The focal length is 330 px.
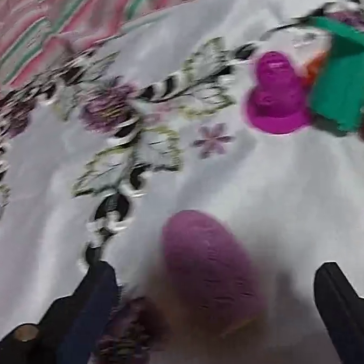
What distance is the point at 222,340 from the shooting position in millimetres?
162

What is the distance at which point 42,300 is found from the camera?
221mm

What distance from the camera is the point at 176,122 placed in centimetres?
25.7

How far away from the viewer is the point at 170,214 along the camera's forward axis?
21.8 cm

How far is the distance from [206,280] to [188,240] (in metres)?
0.028

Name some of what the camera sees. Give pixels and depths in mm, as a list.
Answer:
- purple toy [275,102]: 211 mm

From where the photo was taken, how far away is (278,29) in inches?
9.90

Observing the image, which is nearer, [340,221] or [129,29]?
[340,221]

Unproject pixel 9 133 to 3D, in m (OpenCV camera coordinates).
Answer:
(-0.210, -0.057, 0.359)

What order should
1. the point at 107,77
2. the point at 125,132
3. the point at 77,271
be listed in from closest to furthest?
the point at 77,271, the point at 125,132, the point at 107,77

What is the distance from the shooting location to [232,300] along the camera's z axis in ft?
0.563

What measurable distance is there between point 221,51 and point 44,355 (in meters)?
0.275

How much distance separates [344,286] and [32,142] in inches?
12.91

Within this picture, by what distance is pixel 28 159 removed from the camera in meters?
0.316

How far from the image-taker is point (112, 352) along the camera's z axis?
182 mm

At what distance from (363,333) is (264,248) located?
0.114 metres

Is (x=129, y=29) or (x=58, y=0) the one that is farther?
(x=58, y=0)

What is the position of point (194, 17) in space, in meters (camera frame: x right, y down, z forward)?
(0.010, -0.173, 0.319)
